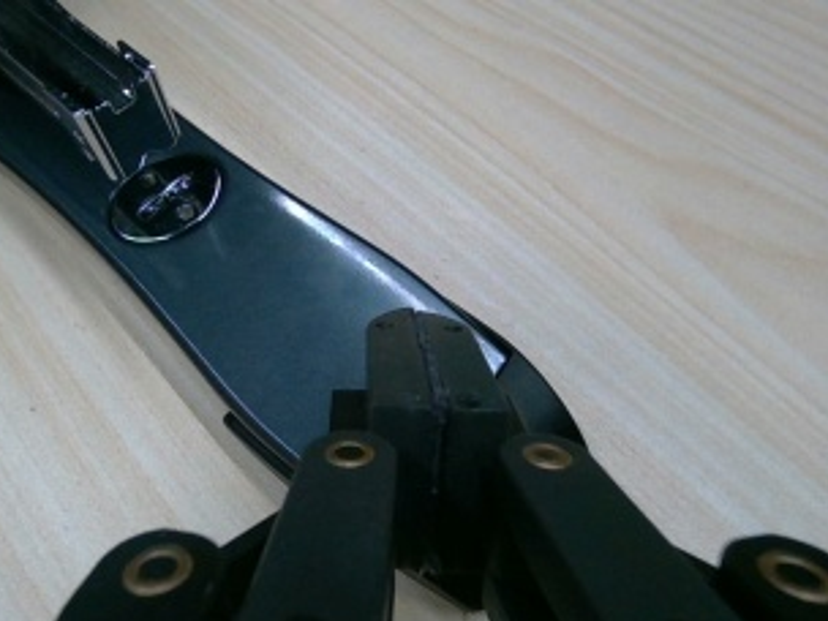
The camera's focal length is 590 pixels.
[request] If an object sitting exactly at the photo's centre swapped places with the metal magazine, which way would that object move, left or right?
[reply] left
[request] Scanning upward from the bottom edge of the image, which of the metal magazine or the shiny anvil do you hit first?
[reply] the shiny anvil
